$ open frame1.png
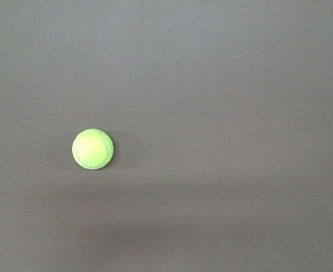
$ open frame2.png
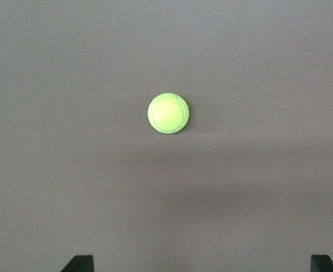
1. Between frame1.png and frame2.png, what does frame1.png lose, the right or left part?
Left.
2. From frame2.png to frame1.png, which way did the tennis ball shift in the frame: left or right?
Left.
